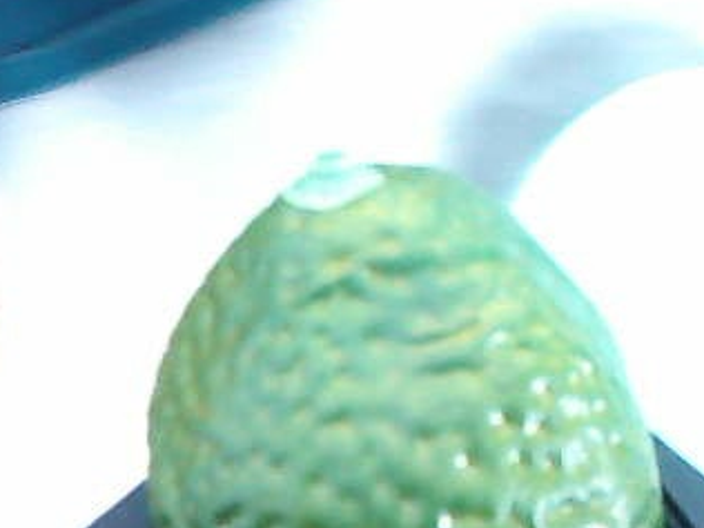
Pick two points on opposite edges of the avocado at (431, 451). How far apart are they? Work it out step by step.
Physical size: about 4.4 cm
Endpoints: (150, 451), (653, 451)
Apparent size = 653 - 150 = 503 px
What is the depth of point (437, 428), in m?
0.078
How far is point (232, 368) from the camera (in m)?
0.084
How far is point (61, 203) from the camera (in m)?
0.267
